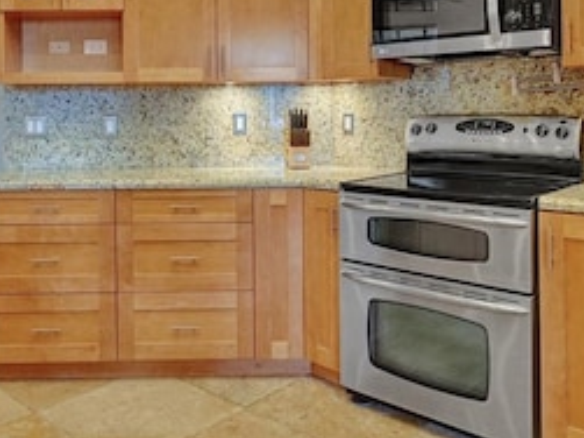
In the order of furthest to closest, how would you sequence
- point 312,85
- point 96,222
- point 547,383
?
point 312,85 > point 96,222 > point 547,383

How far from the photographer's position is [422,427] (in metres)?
2.59

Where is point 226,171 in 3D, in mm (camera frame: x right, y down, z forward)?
(-348, -262, 3046)

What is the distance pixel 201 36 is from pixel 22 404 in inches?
73.2

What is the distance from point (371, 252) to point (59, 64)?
196cm

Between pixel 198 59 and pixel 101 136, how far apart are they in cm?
75

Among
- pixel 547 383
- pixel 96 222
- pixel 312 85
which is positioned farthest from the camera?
pixel 312 85

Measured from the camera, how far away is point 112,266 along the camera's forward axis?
2.75 meters

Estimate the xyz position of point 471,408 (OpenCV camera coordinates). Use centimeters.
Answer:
(64, 66, 242)

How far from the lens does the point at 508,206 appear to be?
2220mm

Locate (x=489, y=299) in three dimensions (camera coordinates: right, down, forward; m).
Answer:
(0.69, 0.26, 2.31)

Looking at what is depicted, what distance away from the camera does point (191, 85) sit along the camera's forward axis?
310 centimetres

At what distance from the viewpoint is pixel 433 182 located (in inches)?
103

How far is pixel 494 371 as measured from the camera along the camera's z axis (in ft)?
7.72

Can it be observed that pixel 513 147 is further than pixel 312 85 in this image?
No

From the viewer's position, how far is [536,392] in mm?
2315

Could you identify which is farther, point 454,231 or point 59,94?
point 59,94

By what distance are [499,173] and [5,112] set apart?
2.56 m

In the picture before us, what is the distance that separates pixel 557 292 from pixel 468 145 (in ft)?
2.71

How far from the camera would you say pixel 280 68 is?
2.95 metres

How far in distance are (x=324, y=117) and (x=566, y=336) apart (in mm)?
1598

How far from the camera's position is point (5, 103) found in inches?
123

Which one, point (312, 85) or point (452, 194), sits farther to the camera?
point (312, 85)
